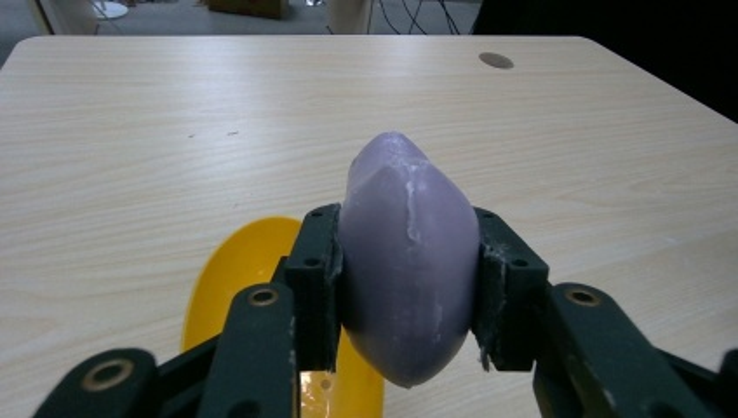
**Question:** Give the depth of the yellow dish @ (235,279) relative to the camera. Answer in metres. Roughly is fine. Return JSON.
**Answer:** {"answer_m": 0.18}

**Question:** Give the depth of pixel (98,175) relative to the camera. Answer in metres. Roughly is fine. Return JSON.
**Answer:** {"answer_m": 0.27}

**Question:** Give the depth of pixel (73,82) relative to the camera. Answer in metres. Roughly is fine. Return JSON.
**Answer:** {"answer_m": 0.35}

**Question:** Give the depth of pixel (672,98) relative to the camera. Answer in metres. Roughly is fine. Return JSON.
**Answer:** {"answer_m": 0.54}

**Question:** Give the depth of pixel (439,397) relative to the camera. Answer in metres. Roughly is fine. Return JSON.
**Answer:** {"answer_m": 0.20}

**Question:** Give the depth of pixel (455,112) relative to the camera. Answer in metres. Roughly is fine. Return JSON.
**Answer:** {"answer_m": 0.41}

